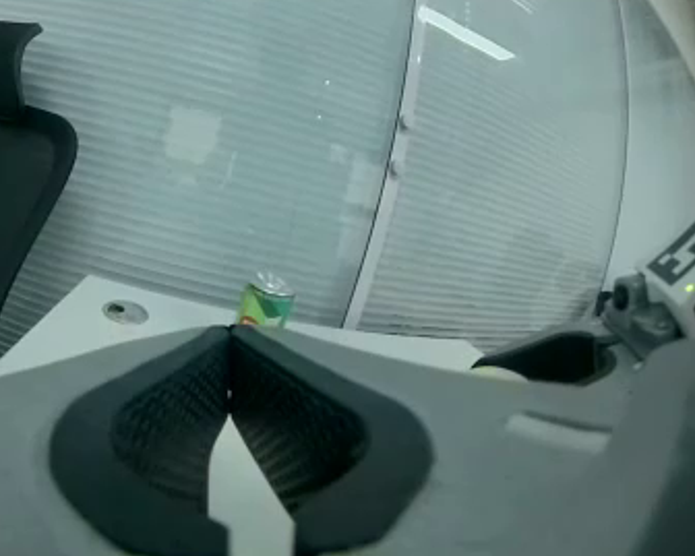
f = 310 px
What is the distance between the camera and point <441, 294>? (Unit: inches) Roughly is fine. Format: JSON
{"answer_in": 31}
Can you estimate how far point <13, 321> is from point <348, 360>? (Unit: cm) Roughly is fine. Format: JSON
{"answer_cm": 74}
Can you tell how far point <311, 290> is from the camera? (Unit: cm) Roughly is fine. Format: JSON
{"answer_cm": 66}
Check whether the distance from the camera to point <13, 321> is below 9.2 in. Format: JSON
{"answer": false}
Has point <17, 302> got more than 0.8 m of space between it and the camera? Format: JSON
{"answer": false}
